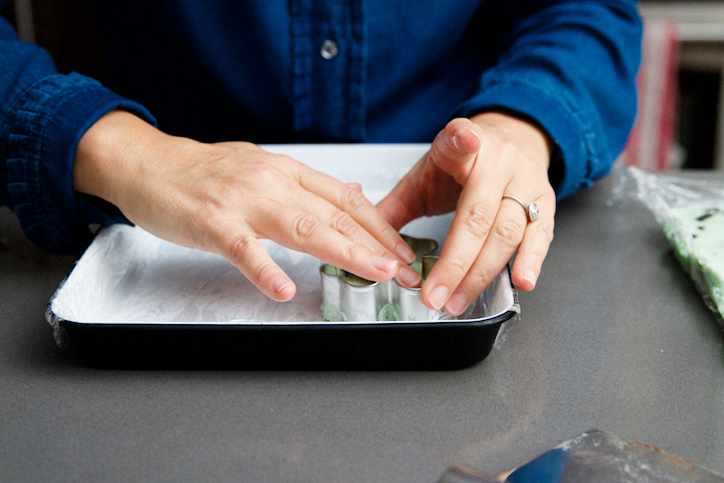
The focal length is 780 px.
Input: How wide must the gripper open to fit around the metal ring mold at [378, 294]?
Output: approximately 6.4 cm
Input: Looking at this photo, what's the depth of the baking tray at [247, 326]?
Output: approximately 37.8 cm
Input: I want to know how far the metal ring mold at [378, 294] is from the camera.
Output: approximately 43.5 cm
